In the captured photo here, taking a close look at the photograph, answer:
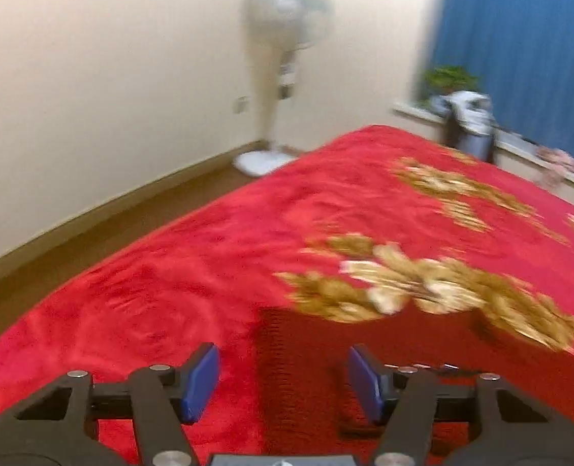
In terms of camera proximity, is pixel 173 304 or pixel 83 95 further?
pixel 83 95

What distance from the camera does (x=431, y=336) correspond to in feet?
1.300

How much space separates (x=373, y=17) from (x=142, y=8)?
115.5 centimetres

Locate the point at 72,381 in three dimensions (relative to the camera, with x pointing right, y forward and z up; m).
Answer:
(-0.056, 0.082, -0.038)

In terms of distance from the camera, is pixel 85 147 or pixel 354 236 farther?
pixel 85 147

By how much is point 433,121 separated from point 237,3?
115.0 cm

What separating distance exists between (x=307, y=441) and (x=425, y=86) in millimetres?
2177

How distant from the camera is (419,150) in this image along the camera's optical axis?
123.1 centimetres

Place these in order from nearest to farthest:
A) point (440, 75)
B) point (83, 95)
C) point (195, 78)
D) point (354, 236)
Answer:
point (354, 236), point (83, 95), point (195, 78), point (440, 75)

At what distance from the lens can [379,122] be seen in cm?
193.1

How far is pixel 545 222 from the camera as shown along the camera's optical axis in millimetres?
920

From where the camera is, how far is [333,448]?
0.260 meters

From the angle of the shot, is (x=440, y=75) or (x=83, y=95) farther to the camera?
(x=440, y=75)

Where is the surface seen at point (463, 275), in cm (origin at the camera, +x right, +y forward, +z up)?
(28.8, 56.7, -6.6)

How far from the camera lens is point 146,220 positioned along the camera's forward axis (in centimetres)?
147.9

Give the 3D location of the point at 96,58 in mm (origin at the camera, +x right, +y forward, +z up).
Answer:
(-636, 1064, 600)

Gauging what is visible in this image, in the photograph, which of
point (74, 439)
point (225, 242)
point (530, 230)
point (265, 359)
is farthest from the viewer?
point (530, 230)

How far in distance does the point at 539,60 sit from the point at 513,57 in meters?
0.180

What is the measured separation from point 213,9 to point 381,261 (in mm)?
1454

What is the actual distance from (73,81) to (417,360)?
123.5 cm

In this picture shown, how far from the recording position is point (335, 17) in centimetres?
174.9

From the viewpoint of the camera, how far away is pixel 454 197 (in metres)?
0.883

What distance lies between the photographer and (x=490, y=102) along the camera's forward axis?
214.7 centimetres
